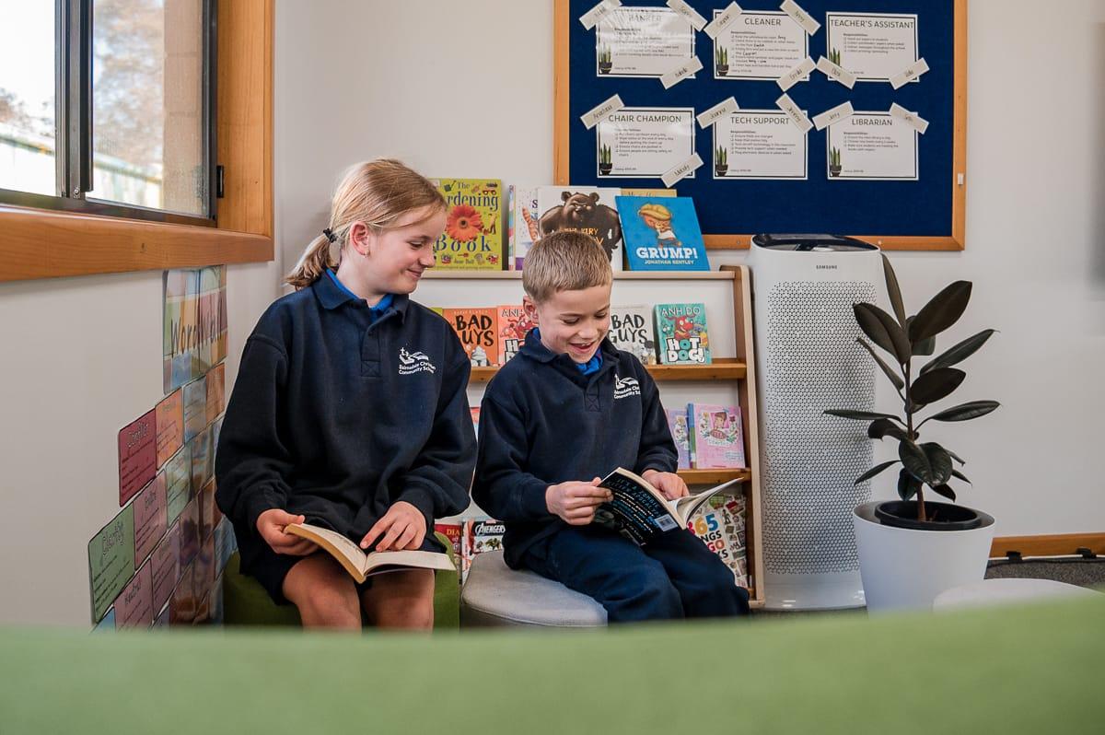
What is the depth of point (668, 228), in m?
3.098
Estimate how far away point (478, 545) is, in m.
2.826
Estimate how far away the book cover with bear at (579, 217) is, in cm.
306.8
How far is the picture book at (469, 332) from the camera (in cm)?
288.5
